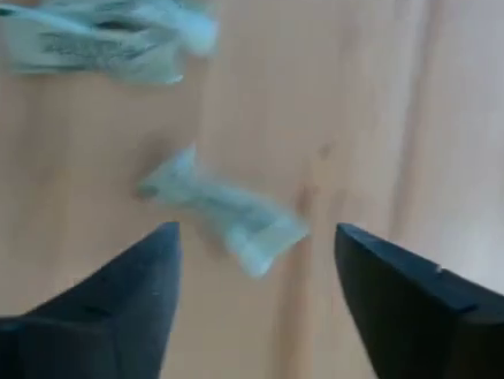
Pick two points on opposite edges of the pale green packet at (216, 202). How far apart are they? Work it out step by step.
Real size ≈ 6.0 cm
Edge pixels: (164, 164), (282, 252)
Size in the image = √((282 − 164)² + (252 − 164)²) = 147 px
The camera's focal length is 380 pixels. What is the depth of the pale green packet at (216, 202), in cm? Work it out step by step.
Distance = focal length × real size / size in the image = 380 × 6.0 / 147 = 15.5 cm
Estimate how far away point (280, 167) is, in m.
0.15
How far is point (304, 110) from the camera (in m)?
0.15
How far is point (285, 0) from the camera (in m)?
0.15
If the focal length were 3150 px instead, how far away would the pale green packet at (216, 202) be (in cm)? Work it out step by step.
Distance = focal length × real size / size in the image = 3150 × 6.0 / 147 = 128.6 cm
